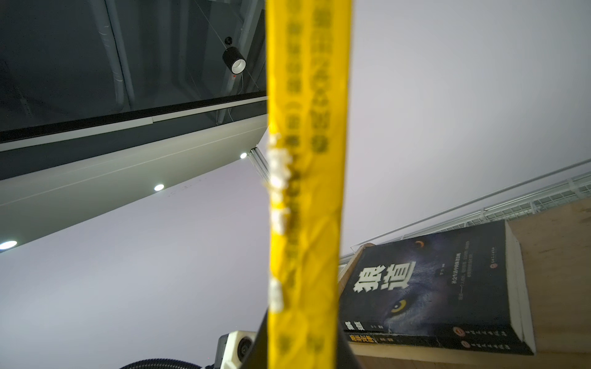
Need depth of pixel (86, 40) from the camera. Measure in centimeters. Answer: 159.2
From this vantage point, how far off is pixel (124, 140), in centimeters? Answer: 208.6
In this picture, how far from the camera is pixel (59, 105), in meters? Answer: 1.745
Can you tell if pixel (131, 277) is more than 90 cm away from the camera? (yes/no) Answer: No.
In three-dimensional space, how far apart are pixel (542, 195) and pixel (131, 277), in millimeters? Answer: 930
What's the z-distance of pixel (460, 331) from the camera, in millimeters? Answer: 174
